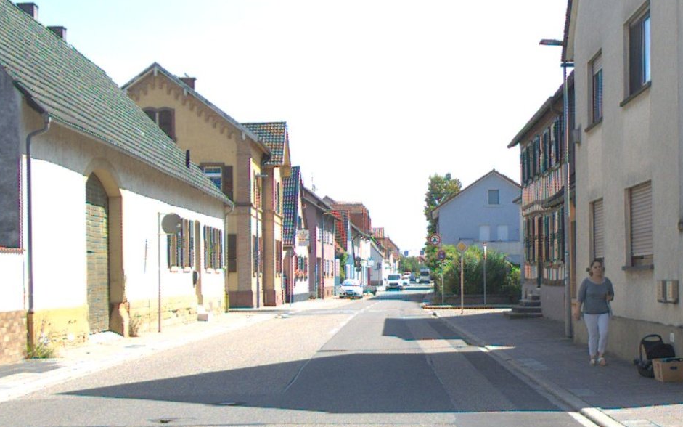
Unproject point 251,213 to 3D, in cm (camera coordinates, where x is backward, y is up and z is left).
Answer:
(-6004, -2, 450)

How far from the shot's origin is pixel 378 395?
1506 centimetres

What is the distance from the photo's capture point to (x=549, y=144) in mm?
36795

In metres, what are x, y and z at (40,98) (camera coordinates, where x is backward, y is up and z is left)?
(-23.37, 2.10, 5.77)

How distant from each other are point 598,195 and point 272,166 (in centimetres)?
4485

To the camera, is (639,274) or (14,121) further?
(14,121)

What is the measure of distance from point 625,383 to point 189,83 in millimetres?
53578

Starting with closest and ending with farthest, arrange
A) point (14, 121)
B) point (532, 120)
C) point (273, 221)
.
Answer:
point (14, 121) < point (532, 120) < point (273, 221)

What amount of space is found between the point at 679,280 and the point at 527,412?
4296 mm

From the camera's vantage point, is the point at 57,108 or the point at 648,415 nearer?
the point at 648,415

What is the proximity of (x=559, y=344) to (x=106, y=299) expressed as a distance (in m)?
12.0

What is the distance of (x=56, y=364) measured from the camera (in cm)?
2126

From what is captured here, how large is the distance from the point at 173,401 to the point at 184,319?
968 inches

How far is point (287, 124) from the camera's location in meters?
69.7

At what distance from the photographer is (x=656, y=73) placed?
1725 centimetres

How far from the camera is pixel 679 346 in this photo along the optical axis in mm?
15822

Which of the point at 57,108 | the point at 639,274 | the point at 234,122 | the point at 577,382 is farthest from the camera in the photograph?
the point at 234,122

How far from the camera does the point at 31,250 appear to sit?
22314mm

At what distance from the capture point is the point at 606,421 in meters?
11.6

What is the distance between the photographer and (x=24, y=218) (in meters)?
22.3

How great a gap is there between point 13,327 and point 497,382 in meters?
9.21

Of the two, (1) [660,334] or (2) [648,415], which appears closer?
(2) [648,415]

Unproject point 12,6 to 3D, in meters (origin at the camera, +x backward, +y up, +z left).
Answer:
(-37.89, 6.11, 10.13)
